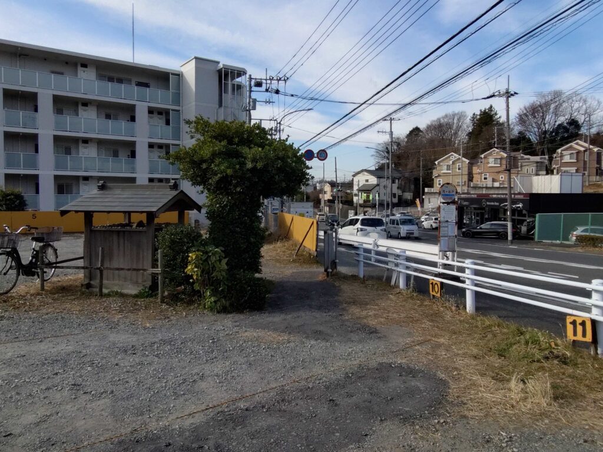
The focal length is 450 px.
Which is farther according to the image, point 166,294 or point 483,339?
point 166,294

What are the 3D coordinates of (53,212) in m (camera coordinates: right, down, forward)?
(-15.69, -0.88, 28.75)

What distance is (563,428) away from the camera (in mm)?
3621

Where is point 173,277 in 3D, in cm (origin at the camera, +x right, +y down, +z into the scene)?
(-243, 98, 862)

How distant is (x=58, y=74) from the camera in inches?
1198

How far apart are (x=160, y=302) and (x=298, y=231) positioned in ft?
39.5

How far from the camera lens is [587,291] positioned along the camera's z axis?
10461mm

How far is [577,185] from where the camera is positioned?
150ft

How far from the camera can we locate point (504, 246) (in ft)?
94.2

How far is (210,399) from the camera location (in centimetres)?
425

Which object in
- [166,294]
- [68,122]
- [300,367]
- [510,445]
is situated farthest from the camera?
[68,122]

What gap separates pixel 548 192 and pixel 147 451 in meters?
52.4

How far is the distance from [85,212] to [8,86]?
25170 millimetres

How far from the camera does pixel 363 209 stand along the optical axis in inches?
3004

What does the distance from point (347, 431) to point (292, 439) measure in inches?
17.8

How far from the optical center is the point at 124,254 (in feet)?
30.8

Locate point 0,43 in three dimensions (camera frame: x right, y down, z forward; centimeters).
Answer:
(-1912, -1157, 2880)

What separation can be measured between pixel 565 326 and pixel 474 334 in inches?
72.9

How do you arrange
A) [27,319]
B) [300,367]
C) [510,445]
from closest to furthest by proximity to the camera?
[510,445]
[300,367]
[27,319]

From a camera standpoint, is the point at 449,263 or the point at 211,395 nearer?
the point at 211,395

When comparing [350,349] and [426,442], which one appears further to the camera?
[350,349]

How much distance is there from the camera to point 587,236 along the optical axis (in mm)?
26969

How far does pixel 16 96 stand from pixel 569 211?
4387 centimetres
